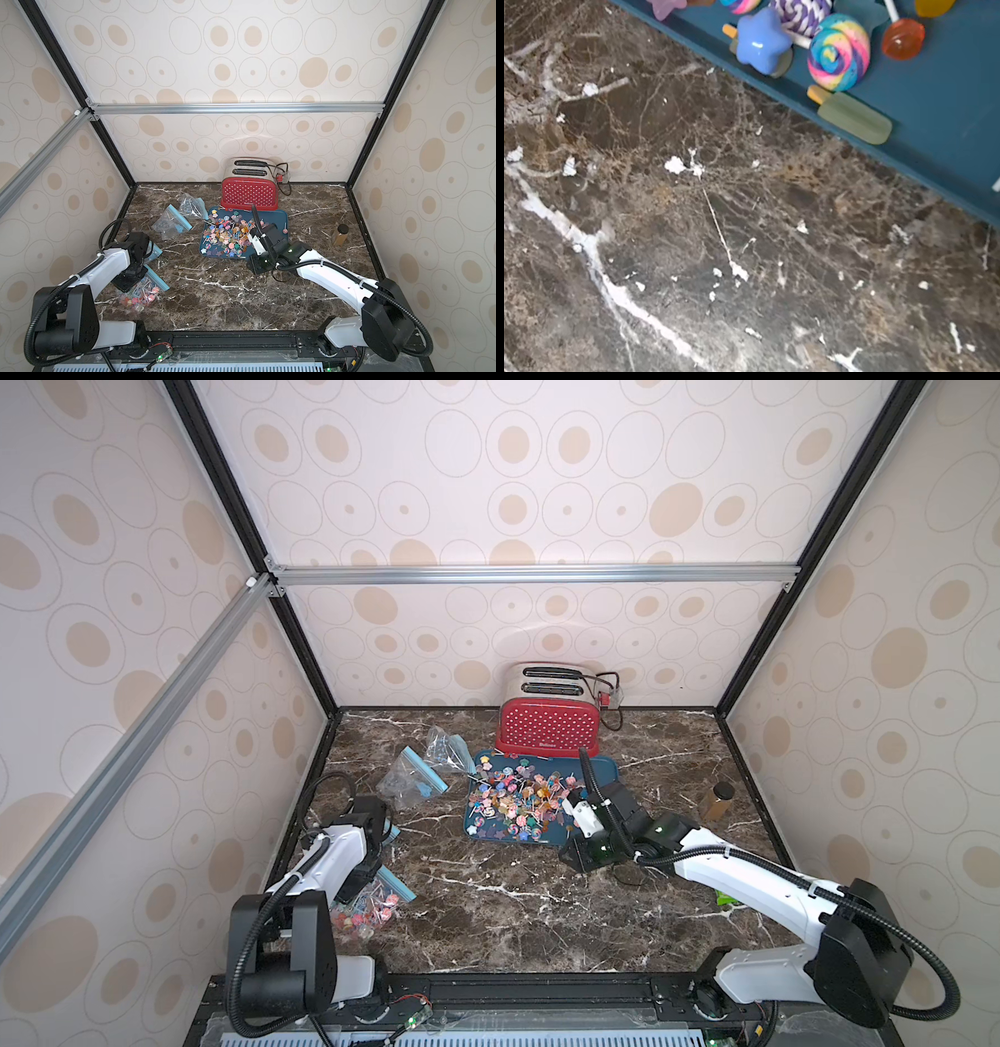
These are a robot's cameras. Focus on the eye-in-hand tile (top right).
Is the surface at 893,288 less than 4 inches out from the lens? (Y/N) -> N
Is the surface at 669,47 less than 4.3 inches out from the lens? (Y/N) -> N
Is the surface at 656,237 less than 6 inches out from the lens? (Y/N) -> N
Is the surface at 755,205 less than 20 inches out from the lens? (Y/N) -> Y
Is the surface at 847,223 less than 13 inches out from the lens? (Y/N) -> Y
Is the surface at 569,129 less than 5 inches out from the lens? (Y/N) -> N
